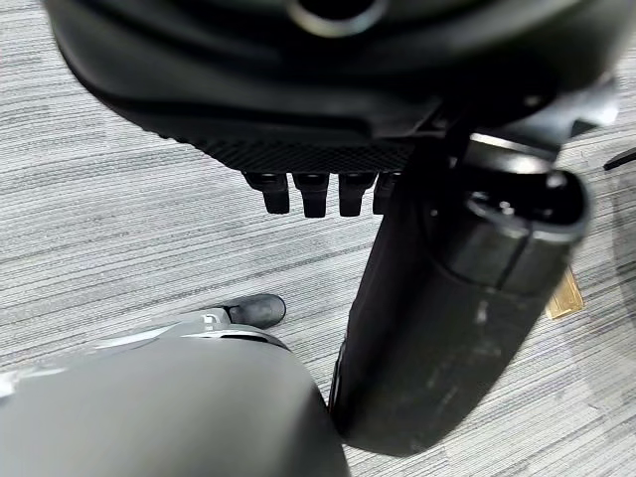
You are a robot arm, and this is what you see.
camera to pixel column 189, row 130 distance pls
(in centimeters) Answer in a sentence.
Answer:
The distance from the camera to pixel column 189, row 130 comes out to 6.1 centimetres.
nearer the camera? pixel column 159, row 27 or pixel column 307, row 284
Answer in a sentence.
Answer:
Between pixel column 307, row 284 and pixel column 159, row 27, the nearer to the camera turns out to be pixel column 159, row 27.
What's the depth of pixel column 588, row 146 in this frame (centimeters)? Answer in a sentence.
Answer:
Relative to the camera, pixel column 588, row 146 sits at a depth of 84.3 centimetres.
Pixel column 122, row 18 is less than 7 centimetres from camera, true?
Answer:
yep
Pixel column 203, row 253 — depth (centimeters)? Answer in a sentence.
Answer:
From where the picture was taken, pixel column 203, row 253 is about 59.2 centimetres away.
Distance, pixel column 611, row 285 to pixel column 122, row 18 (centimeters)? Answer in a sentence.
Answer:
The distance of pixel column 611, row 285 from pixel column 122, row 18 is about 105.6 centimetres.
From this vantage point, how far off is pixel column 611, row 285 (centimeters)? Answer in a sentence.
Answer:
Pixel column 611, row 285 sits 77.8 centimetres from the camera.
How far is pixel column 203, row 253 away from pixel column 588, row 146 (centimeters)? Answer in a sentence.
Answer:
In the real scene, pixel column 203, row 253 and pixel column 588, row 146 are separated by 104.5 centimetres, point to point.
